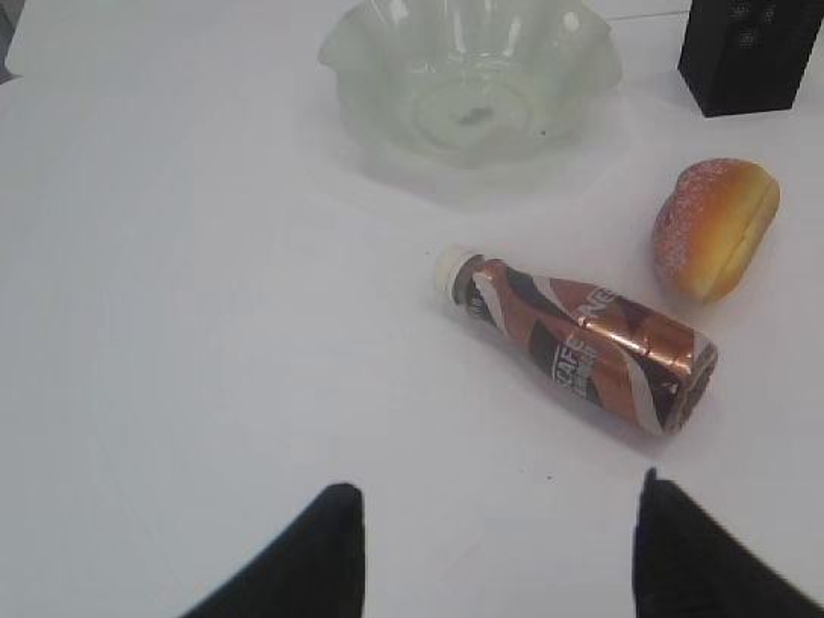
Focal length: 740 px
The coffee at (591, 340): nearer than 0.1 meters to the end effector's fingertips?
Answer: No.
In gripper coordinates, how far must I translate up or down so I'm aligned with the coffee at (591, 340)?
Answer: Down: 0.065 meters.
